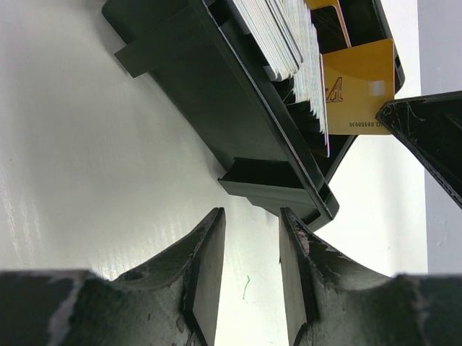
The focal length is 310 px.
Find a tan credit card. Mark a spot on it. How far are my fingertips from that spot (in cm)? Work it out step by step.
Where the fingertips would meet: at (251, 213), depth ~ 14.9 cm
Tan credit card: at (359, 68), depth ~ 17.7 cm
Forward = object depth - fingertip depth = 17.7 - 14.9 = 2.8 cm
Right of the fingertips ~ 6.1 cm
Down from the fingertips ~ -7.9 cm
Straight-line distance = sqrt(forward**2 + right**2 + down**2) = sqrt(2.8**2 + 6.1**2 + (-7.9)**2) = 10.4 cm
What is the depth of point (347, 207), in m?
0.308
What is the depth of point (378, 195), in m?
0.355
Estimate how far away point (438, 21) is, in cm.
45.9
